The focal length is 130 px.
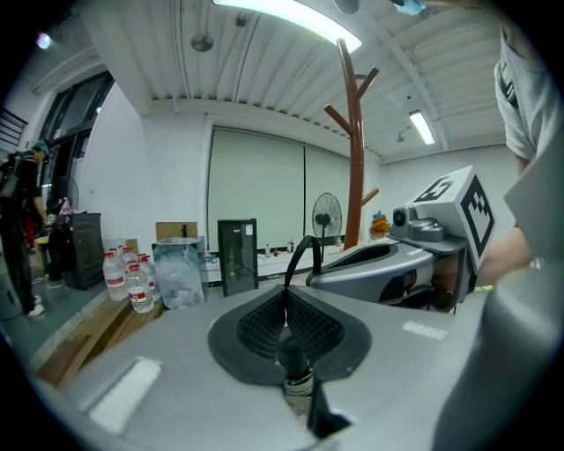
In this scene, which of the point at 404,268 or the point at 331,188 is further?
the point at 331,188

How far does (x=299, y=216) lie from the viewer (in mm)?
2498

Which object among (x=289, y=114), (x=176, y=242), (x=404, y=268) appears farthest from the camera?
(x=289, y=114)

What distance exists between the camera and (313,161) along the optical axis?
8.372 feet

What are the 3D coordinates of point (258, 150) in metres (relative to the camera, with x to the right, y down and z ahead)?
(-0.436, -1.235, 2.090)

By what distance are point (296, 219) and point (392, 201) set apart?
9.275ft

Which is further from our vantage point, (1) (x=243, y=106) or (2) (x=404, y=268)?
(1) (x=243, y=106)

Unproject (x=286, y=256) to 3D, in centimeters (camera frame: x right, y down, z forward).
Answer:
(4.5, 59.6, 226.7)

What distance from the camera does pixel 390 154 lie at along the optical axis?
2.895 meters

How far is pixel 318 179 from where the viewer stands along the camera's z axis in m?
2.624

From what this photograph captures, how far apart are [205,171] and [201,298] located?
1.666 m

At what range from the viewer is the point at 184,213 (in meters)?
1.574

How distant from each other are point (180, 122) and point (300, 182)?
2.245m

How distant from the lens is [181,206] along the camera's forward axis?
5.076 feet

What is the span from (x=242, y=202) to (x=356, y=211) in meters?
1.981

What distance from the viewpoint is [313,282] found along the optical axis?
107 mm

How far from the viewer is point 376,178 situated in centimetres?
315.7

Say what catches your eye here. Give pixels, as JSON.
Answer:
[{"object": "umbrella", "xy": [294, 358]}, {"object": "thin black strap", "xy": [298, 255]}]
